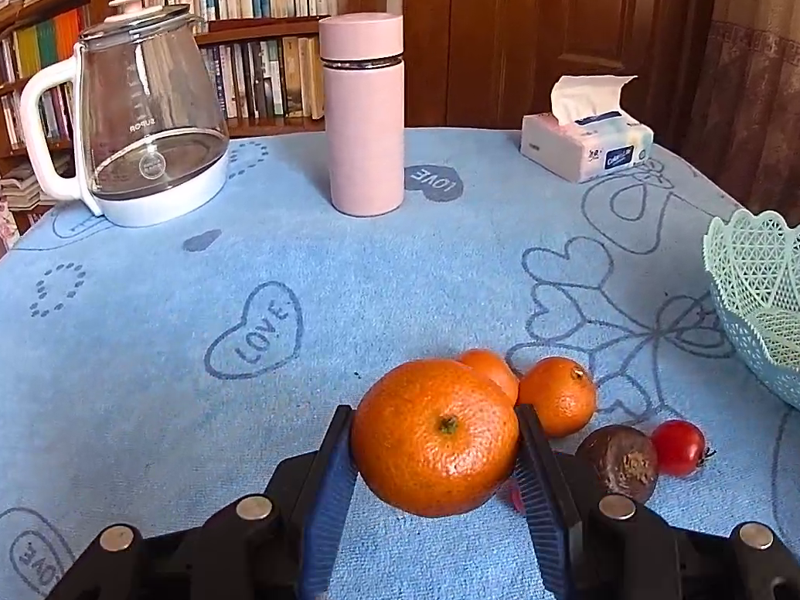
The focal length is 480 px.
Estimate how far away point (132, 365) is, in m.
0.243
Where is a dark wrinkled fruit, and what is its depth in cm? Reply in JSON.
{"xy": [622, 453], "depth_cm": 18.9}
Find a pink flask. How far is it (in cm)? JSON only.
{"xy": [360, 45], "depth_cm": 30.5}
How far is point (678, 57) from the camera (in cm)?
105.4
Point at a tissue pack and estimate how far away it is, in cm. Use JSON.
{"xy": [583, 149], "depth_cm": 43.4}
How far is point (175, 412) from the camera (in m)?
0.222
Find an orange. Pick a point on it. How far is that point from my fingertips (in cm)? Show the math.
Where the fingertips would meet: at (434, 419), depth ~ 13.1 cm
Orange: at (433, 435), depth ~ 9.7 cm
Ahead = object depth - fingertip depth = 9.7 - 13.1 = -3.4 cm
Right of the fingertips ~ 0.0 cm
Down from the fingertips ~ -0.5 cm
Total distance = sqrt(ahead**2 + right**2 + down**2) = sqrt((-3.4)**2 + 0.0**2 + (-0.5)**2) = 3.4 cm
